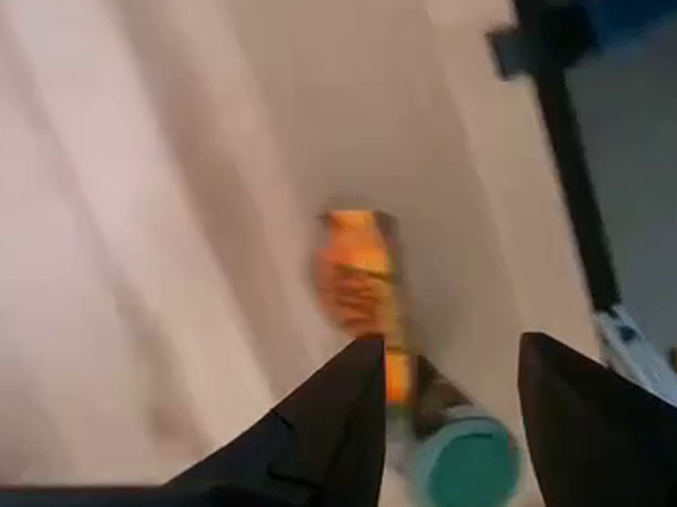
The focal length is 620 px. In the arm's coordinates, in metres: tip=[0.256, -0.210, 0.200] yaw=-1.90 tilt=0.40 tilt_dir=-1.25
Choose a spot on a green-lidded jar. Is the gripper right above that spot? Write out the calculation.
Green-lidded jar: at (463, 468)
Going straight down, the gripper lands at: (282, 260)
Error right in the image ≈ 0.048 m
Error up in the image ≈ -0.066 m
Image right, in the arm's axes = (cos(yaw), sin(yaw)) = (cos(-1.90), sin(-1.90)) = (-0.323, -0.946)
Image up, in the arm's axes = (-sin(yaw), cos(yaw)) = (0.946, -0.323)
Move = error right × image right + error up × image up = 0.048 × (-0.323, -0.946) + (-0.066) × (0.946, -0.323) = (-0.078, -0.024) m
New position = tip + move = (0.256, -0.210) + (-0.078, -0.024) = (0.178, -0.234) m
Length of the move = √((-0.078)² + (-0.024)²) = 0.082 m
Lined up (within 0.02 m)? 0.082 ≥ 0.02, so no
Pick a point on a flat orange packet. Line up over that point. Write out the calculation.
Flat orange packet: at (358, 276)
Going straight down, the gripper lands at: (282, 260)
Error right in the image ≈ 0.022 m
Error up in the image ≈ -0.001 m
Image right, in the arm's axes = (cos(yaw), sin(yaw)) = (cos(-1.90), sin(-1.90)) = (-0.323, -0.946)
Image up, in the arm's axes = (-sin(yaw), cos(yaw)) = (0.946, -0.323)
Move = error right × image right + error up × image up = 0.022 × (-0.323, -0.946) + (-0.001) × (0.946, -0.323) = (-0.008, -0.020) m
New position = tip + move = (0.256, -0.210) + (-0.008, -0.020) = (0.248, -0.230) m
Length of the move = √((-0.008)² + (-0.020)²) = 0.022 m
Lined up already (within 0.02 m)? 0.022 ≥ 0.02, so no
